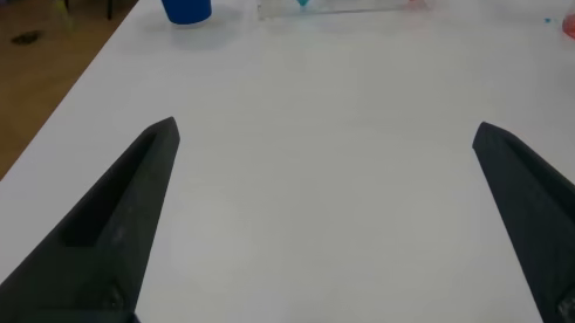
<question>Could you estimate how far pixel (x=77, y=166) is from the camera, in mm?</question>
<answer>324 millimetres.</answer>
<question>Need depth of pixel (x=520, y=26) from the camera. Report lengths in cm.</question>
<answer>The depth is 45.2 centimetres.</answer>
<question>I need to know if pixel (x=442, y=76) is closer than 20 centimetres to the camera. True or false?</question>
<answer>False.</answer>
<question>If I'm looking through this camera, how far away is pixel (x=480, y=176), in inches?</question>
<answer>Roughly 11.3 inches.</answer>
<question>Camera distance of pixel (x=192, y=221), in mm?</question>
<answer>Roughly 276 millimetres from the viewpoint.</answer>
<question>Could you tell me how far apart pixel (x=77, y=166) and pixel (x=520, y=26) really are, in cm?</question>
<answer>Just about 51.3 centimetres.</answer>
